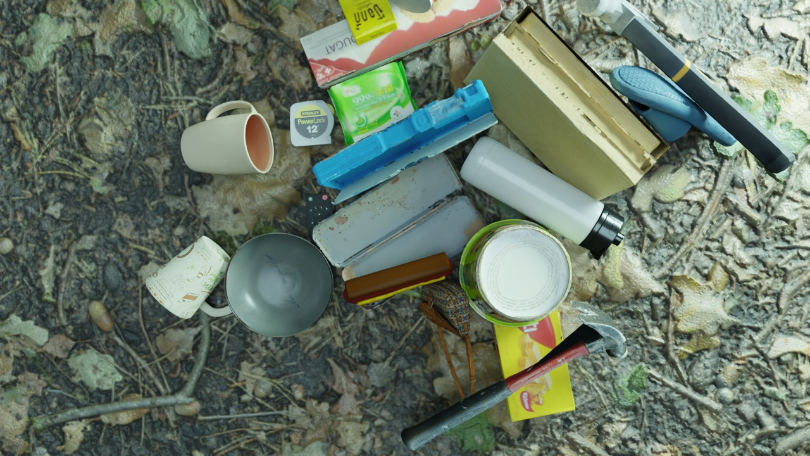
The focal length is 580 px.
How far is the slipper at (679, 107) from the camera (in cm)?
76.5
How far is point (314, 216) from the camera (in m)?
0.836
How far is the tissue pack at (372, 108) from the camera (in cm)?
81.5
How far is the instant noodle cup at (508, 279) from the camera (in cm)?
75.3
